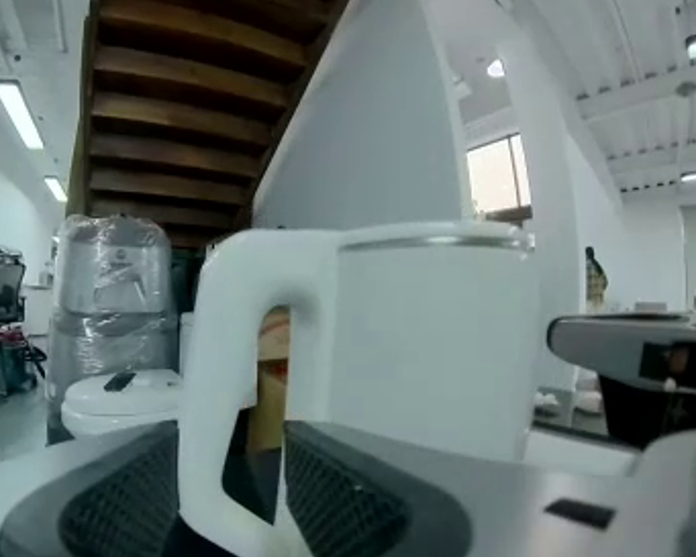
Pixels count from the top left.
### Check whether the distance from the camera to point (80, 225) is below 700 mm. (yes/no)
No.

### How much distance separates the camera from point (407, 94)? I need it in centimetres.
About 134.1 cm.

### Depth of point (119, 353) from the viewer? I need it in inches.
About 40.5 in.

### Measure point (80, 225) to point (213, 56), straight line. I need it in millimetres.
About 1227 mm.

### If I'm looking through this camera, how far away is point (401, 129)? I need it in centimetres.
About 138.6 cm.

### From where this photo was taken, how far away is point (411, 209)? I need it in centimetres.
About 136.8 cm.

